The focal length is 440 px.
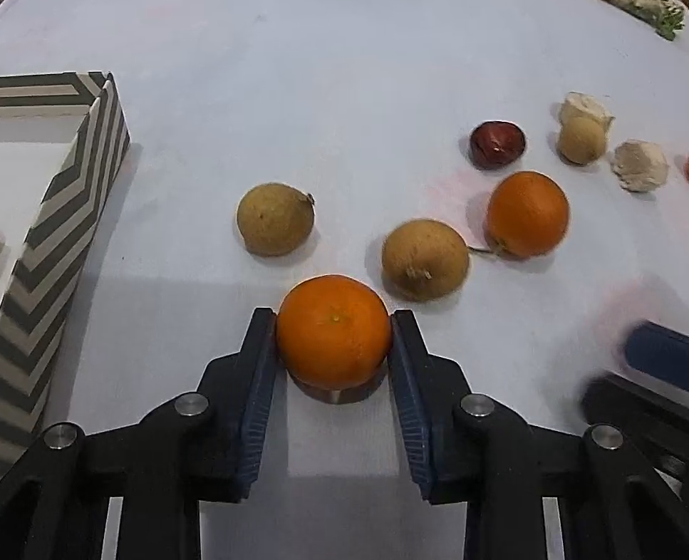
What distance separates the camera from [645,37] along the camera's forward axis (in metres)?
0.326

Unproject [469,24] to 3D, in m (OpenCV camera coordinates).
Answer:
(0.087, -0.170, 0.253)

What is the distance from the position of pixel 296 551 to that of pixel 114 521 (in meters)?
0.051

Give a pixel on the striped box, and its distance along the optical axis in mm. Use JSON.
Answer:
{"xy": [52, 240], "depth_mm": 107}

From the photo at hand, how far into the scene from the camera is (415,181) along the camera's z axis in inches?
6.84

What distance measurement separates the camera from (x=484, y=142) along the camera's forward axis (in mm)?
173

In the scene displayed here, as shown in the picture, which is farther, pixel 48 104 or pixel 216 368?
pixel 48 104

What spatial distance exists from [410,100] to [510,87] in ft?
0.229

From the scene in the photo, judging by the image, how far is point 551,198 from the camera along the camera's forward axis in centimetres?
14.1

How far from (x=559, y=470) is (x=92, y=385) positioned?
4.90 inches

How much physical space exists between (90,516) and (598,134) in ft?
0.780

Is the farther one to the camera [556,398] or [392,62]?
[392,62]

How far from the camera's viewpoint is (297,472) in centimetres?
11.5

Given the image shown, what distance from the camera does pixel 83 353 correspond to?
120 millimetres

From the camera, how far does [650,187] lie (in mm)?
189

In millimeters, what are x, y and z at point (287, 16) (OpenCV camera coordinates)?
(-33, -155, 225)

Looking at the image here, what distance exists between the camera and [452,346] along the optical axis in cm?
14.1

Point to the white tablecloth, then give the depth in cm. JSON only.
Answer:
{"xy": [265, 75], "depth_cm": 19.4}

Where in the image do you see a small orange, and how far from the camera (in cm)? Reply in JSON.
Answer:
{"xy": [335, 341], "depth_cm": 10.7}

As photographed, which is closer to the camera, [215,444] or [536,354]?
[215,444]
